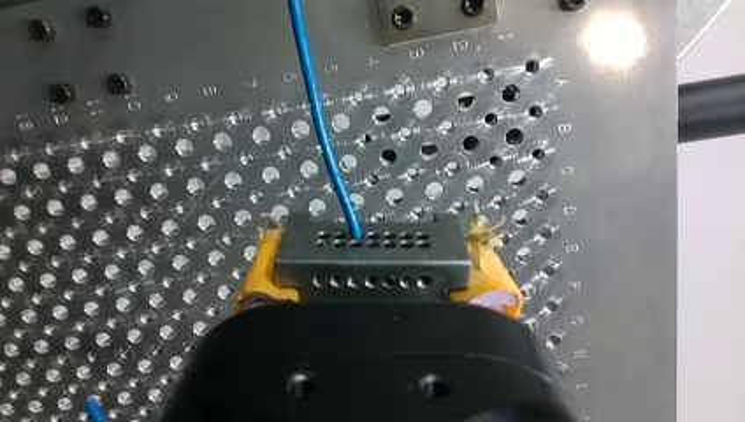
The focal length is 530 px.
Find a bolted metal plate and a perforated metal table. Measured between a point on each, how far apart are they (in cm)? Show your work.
Bolted metal plate: pixel (438, 18), depth ≈ 25.4 cm
Perforated metal table: pixel (132, 218), depth ≈ 28.6 cm
Difference in the image plane ≈ 18.7 cm
Depth difference = 28.6 − 25.4 = 3.2 cm
Distance = √(difference in the image plane² + depth difference²) = √(18.7² + 3.2²) = 19.0 cm
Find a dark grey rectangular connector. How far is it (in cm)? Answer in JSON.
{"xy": [369, 252], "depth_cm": 11.8}
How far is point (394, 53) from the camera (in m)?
0.260
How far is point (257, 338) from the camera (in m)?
0.082
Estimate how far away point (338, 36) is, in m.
0.263
